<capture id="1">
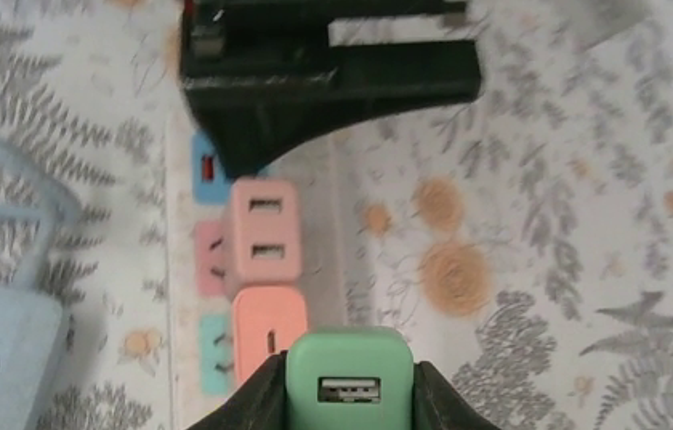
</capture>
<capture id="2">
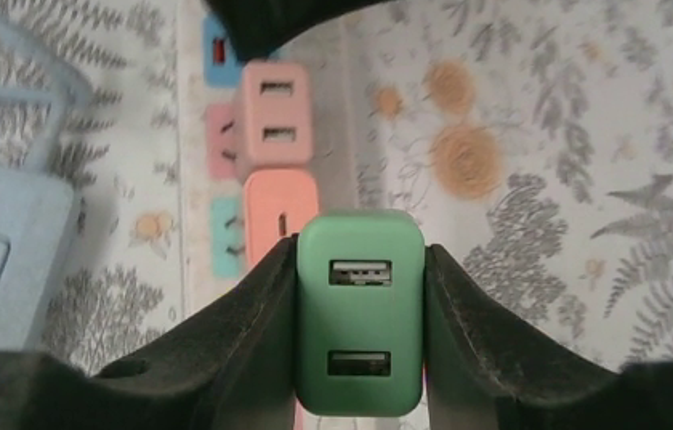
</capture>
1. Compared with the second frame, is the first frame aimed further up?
yes
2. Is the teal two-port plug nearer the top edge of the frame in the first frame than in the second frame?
no
